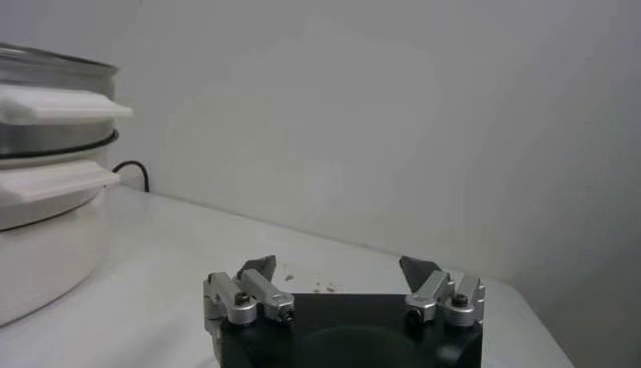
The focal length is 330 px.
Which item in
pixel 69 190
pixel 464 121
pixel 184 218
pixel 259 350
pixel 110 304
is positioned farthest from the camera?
pixel 184 218

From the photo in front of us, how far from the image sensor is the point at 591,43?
0.43 m

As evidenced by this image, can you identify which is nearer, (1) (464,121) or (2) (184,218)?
(1) (464,121)

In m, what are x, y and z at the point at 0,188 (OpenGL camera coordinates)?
(-0.211, 0.000, -0.215)

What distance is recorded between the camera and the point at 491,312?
43.1 cm

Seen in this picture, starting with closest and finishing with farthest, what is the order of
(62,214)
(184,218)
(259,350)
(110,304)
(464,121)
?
(259,350) → (62,214) → (110,304) → (464,121) → (184,218)

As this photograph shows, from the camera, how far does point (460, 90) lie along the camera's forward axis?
1.555 feet

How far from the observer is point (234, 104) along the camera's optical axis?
55.1 cm

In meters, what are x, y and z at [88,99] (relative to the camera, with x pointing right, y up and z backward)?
(-0.181, 0.068, -0.253)

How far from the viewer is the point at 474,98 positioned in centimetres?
47.2

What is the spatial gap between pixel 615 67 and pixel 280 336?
21.26 inches

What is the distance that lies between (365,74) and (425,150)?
0.15 metres

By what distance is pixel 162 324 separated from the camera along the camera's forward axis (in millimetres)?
305

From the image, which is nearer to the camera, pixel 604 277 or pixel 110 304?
pixel 110 304

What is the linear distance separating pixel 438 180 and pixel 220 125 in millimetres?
367

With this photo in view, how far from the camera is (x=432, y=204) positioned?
0.52 meters

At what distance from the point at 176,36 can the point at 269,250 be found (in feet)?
1.26

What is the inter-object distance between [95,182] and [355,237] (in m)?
0.39

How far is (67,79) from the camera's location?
0.25 meters

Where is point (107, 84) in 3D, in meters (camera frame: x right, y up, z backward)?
(-0.199, 0.095, -0.302)

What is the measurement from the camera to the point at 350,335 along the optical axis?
0.446 feet

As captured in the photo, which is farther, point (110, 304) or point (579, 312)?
point (579, 312)

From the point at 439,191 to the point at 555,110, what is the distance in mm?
190
